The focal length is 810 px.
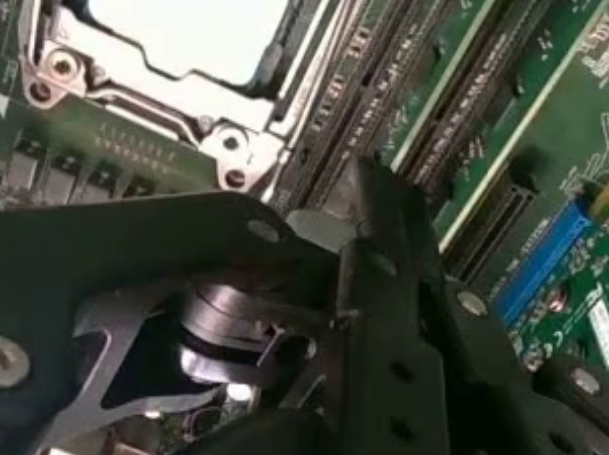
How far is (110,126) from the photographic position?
0.711 feet

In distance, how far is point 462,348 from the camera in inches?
4.56

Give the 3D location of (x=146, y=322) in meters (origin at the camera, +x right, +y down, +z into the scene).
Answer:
(-0.022, 0.013, 0.112)

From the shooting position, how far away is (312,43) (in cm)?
19.6

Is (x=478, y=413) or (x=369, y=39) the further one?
(x=369, y=39)

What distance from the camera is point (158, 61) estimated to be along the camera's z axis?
20.0 cm

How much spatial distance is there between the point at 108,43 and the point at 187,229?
0.104 metres

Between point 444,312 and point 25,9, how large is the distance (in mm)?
137

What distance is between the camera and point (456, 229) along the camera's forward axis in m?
0.200

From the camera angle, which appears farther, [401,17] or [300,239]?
[401,17]

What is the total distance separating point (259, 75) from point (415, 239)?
0.252 ft

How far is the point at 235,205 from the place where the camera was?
122mm

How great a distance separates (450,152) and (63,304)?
0.140 metres

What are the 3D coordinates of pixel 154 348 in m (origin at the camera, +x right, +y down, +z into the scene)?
(-0.021, 0.017, 0.111)

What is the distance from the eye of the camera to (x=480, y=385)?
106mm

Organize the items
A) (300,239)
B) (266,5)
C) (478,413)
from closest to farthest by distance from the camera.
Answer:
(478,413) < (300,239) < (266,5)

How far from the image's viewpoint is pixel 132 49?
0.199 meters

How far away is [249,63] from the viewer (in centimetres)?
19.8

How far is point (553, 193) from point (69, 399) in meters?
0.166

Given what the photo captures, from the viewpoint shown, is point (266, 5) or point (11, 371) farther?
point (266, 5)

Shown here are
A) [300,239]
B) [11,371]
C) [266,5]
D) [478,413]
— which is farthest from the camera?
[266,5]

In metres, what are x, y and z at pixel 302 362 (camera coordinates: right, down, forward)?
(0.000, 0.020, 0.117)
